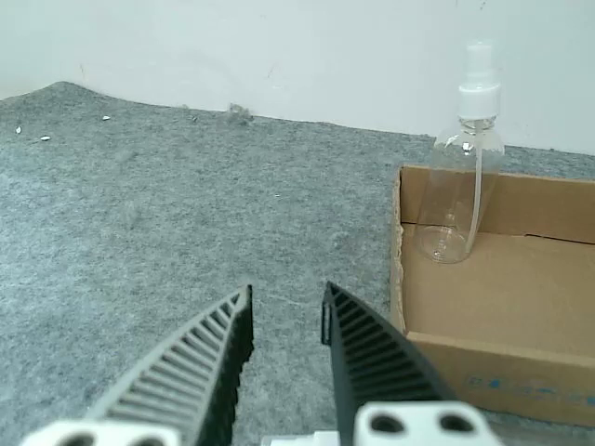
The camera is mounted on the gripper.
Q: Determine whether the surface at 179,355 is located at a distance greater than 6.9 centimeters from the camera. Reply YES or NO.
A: YES
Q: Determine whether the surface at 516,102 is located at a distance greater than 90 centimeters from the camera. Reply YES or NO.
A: NO
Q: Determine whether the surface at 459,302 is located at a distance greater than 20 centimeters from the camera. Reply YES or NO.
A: YES
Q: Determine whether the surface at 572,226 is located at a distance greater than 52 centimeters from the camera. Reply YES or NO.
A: NO
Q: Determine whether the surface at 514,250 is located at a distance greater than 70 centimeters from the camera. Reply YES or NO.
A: NO
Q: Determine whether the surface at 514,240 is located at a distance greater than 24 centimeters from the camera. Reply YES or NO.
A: YES
